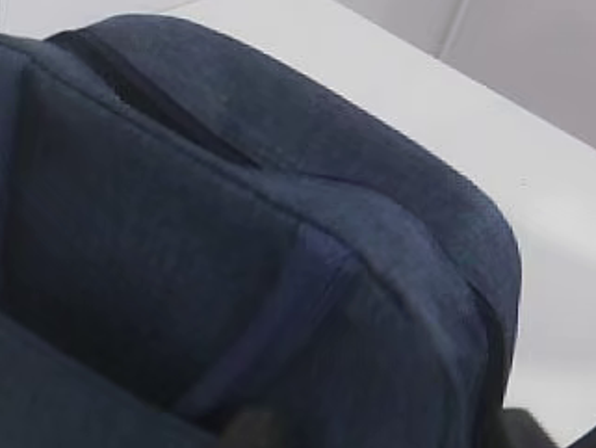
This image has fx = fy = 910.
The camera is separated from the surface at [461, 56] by 132.7 cm.
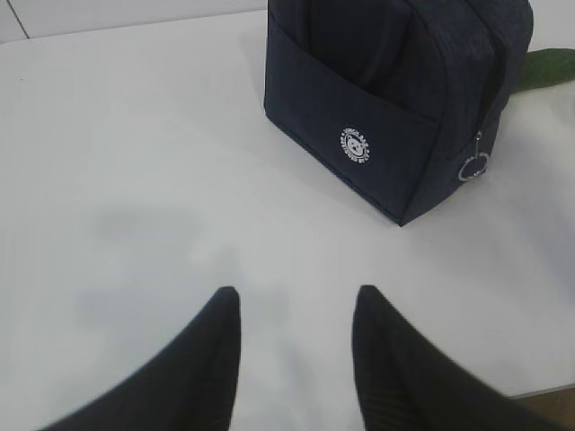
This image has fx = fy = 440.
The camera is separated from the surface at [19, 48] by 60.5 cm.
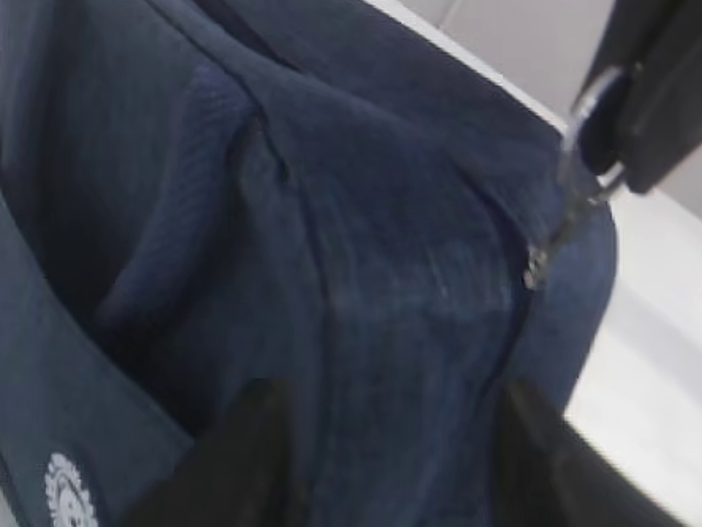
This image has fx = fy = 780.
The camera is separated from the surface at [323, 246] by 13.2 cm.
